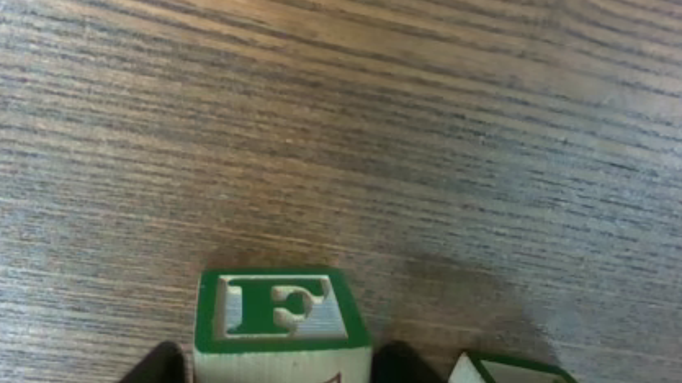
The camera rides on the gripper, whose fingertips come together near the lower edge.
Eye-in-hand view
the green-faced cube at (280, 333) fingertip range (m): 0.01
